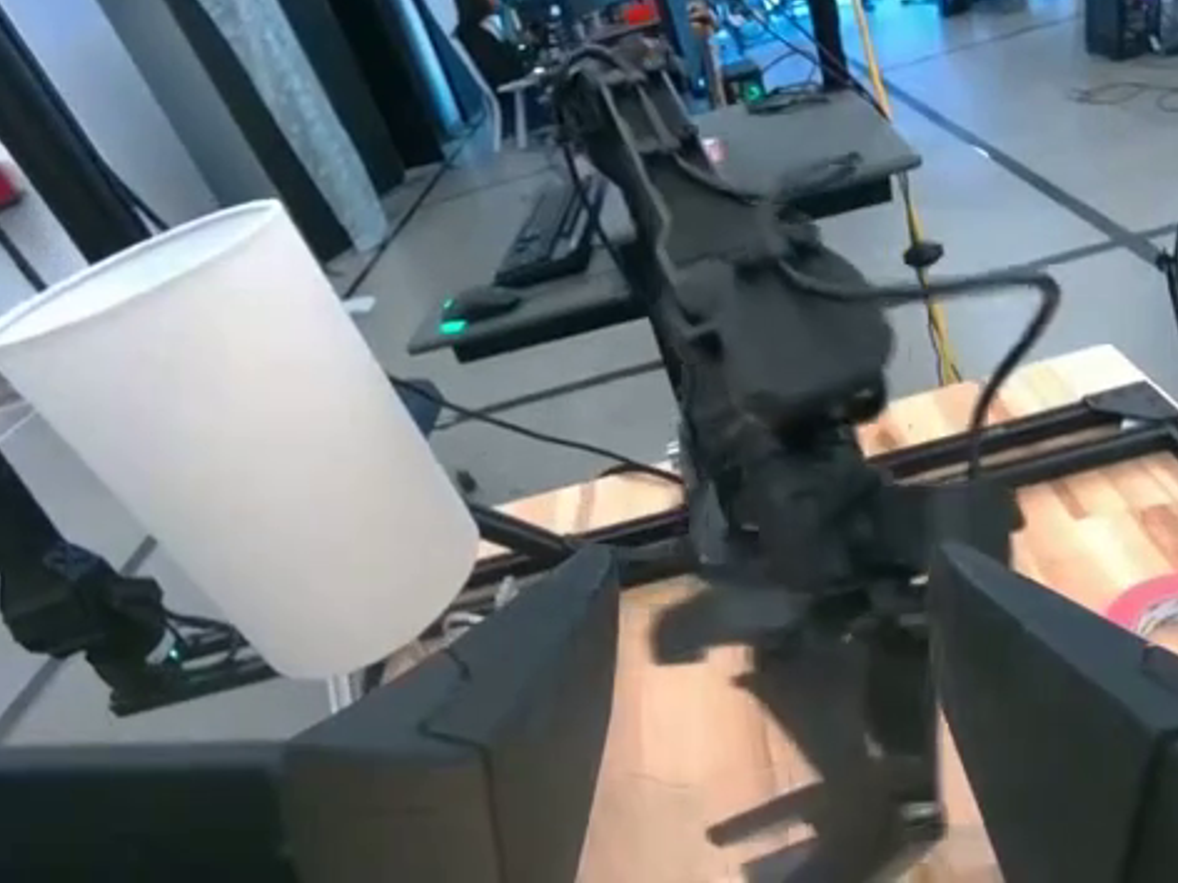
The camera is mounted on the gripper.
the white bucket max extent (cm)	28
camera depth of the white bucket (cm)	40
